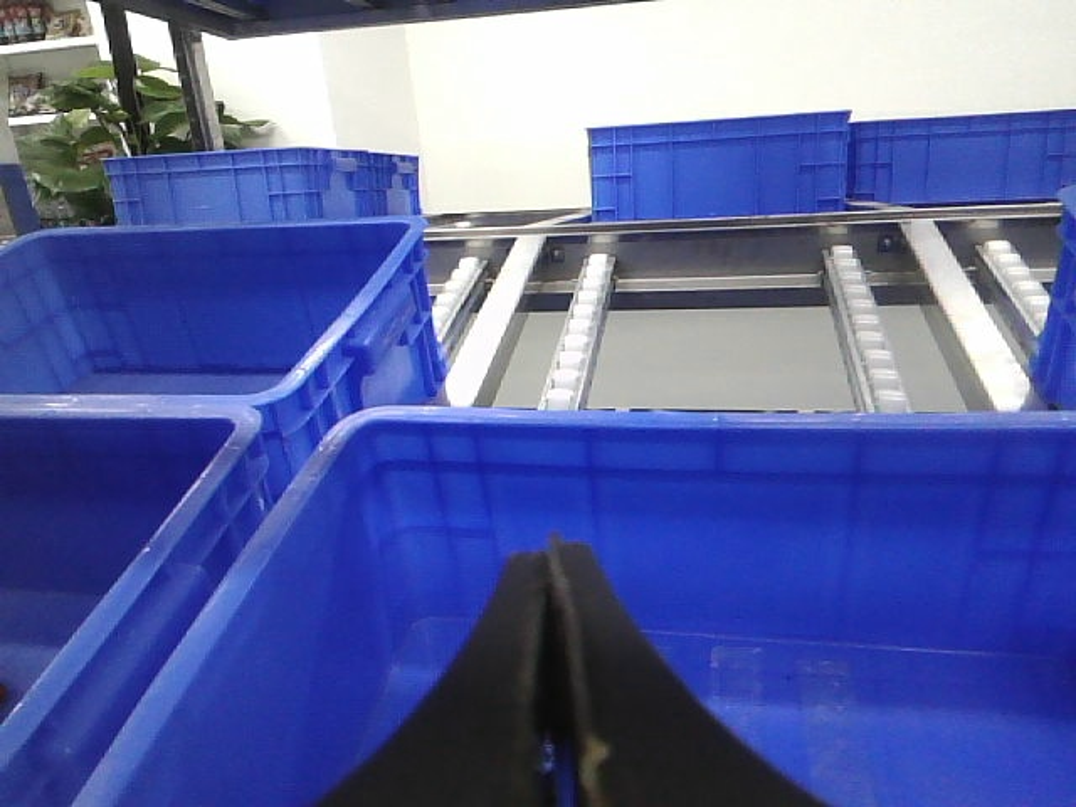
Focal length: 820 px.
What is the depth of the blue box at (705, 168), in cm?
127.1
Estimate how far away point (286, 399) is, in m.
0.51
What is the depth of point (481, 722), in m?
0.07
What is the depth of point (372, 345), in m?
0.60
